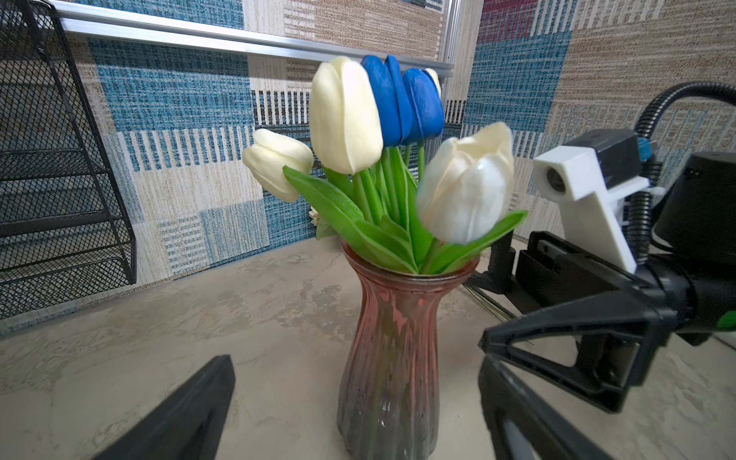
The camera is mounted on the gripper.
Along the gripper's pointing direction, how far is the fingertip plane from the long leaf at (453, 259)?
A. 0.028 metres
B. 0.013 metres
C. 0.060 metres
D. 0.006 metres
C. 0.060 metres
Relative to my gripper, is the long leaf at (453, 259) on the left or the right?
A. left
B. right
B. right
